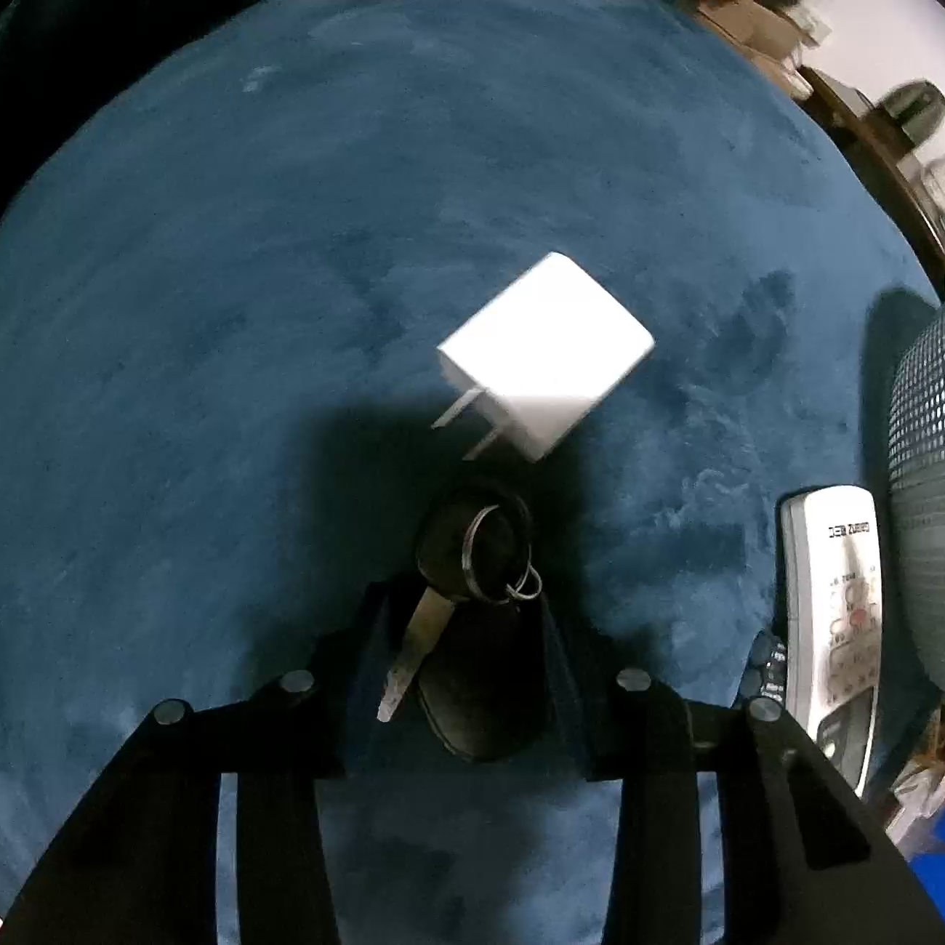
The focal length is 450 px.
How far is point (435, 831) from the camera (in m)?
0.10
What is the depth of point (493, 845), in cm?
10.4
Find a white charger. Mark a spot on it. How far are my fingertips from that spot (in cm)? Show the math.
Where the fingertips would meet: at (469, 599), depth ≈ 13.1 cm
White charger: at (552, 342), depth ≈ 10.5 cm
Forward = object depth - fingertip depth = 10.5 - 13.1 = -2.6 cm
Right of the fingertips ≈ 2.0 cm
Down from the fingertips ≈ -6.9 cm
Total distance = √(forward² + right² + down²) = √((-2.6)² + 2.0² + (-6.9)²) = 7.6 cm
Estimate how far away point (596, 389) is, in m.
0.10
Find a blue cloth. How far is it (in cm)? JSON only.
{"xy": [189, 388], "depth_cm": 11.1}
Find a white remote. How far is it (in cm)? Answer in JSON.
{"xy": [827, 526], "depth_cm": 11.7}
